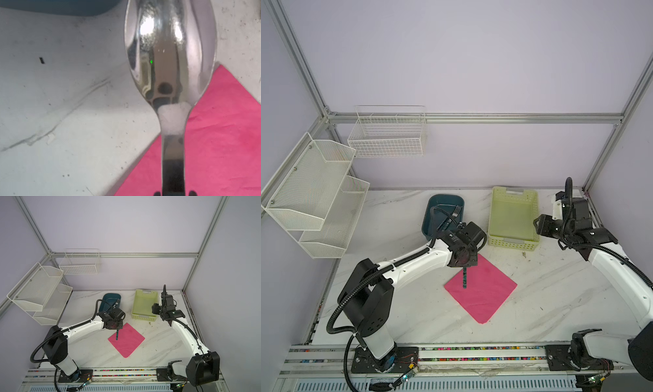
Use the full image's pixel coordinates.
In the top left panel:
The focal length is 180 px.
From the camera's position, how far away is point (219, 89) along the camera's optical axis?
0.539ft

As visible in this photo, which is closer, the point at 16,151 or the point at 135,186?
the point at 135,186

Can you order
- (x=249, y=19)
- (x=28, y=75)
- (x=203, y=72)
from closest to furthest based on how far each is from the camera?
(x=203, y=72) → (x=249, y=19) → (x=28, y=75)

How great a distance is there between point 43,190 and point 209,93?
0.604ft

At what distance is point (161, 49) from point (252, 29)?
0.470 ft

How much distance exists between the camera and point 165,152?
8.5 centimetres

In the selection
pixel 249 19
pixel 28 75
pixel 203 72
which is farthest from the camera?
pixel 28 75

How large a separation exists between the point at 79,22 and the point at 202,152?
0.544 ft

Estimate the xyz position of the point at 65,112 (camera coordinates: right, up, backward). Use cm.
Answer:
(-5.8, -1.3, -19.2)

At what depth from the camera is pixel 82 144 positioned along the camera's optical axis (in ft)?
0.63

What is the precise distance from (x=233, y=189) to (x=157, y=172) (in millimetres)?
83

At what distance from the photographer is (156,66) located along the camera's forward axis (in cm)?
8.1

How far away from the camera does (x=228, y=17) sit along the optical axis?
0.535ft

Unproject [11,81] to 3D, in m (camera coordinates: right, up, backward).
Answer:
(-0.103, 0.014, -0.197)

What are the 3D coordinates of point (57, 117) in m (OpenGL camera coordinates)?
(-0.065, -0.017, -0.193)

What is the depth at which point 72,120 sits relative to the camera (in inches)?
7.54

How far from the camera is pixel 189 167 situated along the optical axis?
173 millimetres

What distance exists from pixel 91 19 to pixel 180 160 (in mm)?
150

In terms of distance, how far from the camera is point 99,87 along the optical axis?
18.6 cm

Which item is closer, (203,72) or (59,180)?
(203,72)

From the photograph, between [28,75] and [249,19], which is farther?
[28,75]

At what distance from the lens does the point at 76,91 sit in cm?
18.9

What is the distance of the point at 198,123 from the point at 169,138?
98mm
